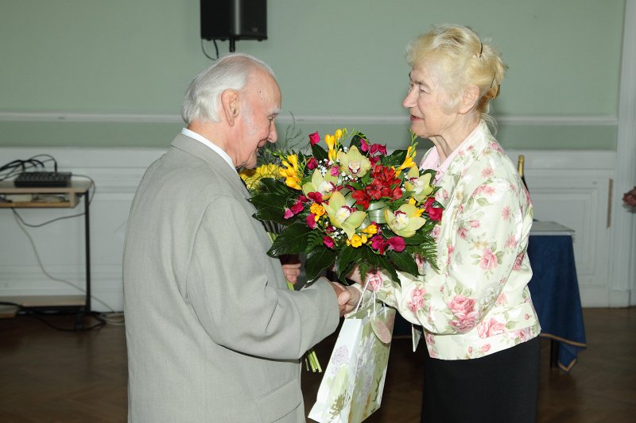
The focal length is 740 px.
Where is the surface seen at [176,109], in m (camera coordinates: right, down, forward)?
(-1.05, -0.76, 5.52)

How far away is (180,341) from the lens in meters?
1.69

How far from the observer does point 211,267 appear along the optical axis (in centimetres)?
162

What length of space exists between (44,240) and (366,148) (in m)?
4.17

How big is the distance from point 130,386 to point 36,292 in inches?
158

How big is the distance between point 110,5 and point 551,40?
3.35 meters

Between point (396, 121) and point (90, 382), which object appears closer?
point (90, 382)

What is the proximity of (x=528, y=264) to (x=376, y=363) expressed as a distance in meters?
0.51

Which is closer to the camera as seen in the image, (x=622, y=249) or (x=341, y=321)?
(x=341, y=321)

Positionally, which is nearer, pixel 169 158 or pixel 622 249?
pixel 169 158

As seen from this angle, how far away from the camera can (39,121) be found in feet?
17.8

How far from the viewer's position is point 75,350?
4766mm

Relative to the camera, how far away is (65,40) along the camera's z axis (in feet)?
17.7

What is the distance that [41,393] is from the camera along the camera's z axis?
4066mm

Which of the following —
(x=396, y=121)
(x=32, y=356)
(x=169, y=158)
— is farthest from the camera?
(x=396, y=121)

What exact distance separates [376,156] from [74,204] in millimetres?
3711

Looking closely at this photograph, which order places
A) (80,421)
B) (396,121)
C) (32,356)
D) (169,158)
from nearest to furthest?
(169,158) → (80,421) → (32,356) → (396,121)

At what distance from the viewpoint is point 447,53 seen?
80.4 inches

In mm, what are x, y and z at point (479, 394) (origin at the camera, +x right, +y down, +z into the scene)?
(448, 508, 2057)

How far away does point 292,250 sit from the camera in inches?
70.6

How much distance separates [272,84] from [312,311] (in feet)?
1.89

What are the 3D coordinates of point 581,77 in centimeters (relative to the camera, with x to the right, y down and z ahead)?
(207, -106, 585)

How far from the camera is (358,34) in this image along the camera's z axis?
18.4 ft
